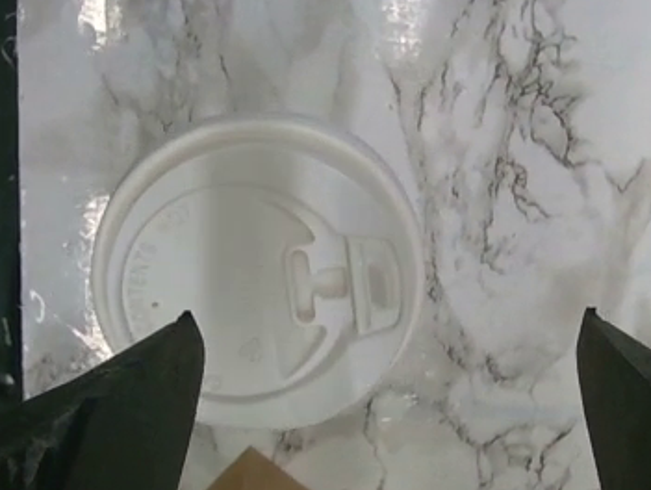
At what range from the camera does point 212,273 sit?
192mm

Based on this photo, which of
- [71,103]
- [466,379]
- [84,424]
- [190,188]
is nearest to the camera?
[84,424]

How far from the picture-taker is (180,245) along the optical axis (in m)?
0.190

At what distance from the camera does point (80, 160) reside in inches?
11.79

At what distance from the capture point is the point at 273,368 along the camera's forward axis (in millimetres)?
198

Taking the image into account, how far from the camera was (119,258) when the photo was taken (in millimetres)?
192

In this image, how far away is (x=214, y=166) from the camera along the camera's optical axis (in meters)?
0.184

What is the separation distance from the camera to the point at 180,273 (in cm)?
19.2

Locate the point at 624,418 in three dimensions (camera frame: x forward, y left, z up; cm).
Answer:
(11.1, -4.7, -2.8)

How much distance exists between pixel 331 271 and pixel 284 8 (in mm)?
139

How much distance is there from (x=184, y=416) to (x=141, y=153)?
177 mm

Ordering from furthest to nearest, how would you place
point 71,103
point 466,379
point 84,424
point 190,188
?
point 466,379 → point 71,103 → point 190,188 → point 84,424

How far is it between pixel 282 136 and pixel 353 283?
0.136 feet

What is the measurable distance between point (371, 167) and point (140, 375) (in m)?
0.088

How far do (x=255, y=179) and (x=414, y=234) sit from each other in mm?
43

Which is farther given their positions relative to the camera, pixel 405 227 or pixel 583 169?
pixel 583 169

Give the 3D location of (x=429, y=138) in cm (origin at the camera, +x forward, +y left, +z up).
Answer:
(30.2, -4.4, 4.5)

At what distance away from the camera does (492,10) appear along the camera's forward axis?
0.289 m

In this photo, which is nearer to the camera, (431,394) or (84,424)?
(84,424)

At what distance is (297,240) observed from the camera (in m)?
0.188

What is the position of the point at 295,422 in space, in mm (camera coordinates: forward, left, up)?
(201, 8, -48)

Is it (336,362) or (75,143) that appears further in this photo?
(75,143)

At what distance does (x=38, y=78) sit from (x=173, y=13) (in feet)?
0.187
